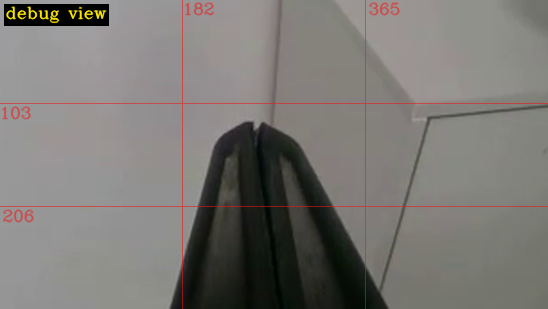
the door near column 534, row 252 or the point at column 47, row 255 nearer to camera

the door near column 534, row 252

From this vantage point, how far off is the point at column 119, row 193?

27.5 inches

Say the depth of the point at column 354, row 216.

18.2 inches

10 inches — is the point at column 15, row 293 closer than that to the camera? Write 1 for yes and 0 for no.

0

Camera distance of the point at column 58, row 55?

22.5 inches

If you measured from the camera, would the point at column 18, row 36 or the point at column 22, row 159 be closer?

the point at column 18, row 36

